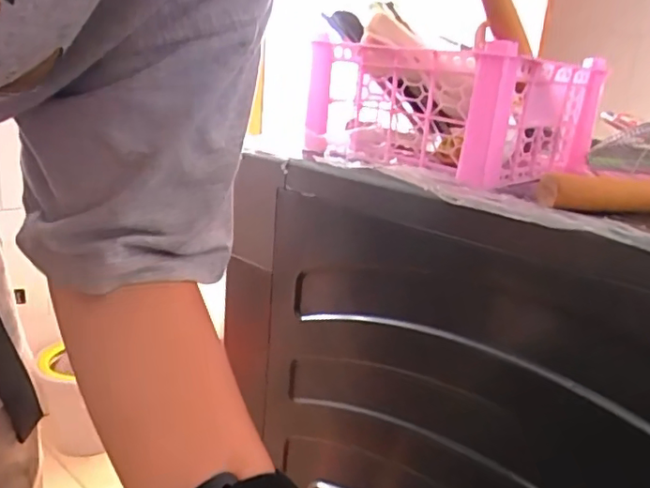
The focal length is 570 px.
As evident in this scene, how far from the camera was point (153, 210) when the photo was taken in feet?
0.946

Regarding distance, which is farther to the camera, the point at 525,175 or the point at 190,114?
the point at 525,175

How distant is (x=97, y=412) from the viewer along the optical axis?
0.930ft

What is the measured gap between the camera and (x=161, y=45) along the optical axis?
0.819 feet

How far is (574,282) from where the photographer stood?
16.43 inches

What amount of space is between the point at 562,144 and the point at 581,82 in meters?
0.061

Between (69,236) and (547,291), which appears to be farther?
(547,291)

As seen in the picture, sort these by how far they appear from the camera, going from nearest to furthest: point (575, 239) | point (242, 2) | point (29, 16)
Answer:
1. point (29, 16)
2. point (242, 2)
3. point (575, 239)

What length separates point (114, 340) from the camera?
29.3 centimetres

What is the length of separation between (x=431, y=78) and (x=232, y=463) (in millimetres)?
347

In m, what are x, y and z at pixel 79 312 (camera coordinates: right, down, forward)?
(-0.131, 0.036, 0.306)

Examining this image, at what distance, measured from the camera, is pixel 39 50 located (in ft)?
0.727

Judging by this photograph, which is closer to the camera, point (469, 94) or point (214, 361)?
point (214, 361)

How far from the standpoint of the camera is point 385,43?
48.7cm

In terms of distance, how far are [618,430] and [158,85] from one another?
35.4 cm

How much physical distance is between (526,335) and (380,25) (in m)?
0.287

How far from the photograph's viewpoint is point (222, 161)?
11.87 inches

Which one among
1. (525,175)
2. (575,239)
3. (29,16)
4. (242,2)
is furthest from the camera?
(525,175)

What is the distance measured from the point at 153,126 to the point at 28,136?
0.273 ft

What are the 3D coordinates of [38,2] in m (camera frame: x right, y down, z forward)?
(-0.105, -0.088, 0.209)

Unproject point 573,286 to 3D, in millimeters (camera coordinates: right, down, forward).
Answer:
(182, 31, 420)

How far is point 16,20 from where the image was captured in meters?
0.209

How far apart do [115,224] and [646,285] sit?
0.313m
